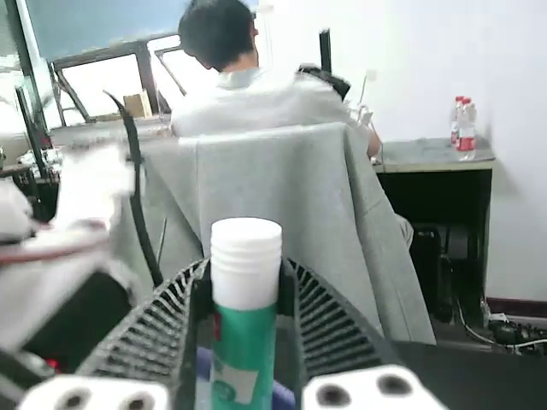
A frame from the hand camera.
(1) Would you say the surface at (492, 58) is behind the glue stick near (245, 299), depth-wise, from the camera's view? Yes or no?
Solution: Yes
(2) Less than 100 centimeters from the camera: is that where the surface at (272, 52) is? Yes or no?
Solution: No
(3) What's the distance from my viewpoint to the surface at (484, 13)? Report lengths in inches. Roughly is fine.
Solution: 50 inches
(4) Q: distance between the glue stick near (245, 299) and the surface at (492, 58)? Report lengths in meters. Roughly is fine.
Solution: 1.47 meters
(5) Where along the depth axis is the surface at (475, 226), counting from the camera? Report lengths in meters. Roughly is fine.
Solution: 1.30 meters
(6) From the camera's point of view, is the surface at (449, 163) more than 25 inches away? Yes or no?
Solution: Yes
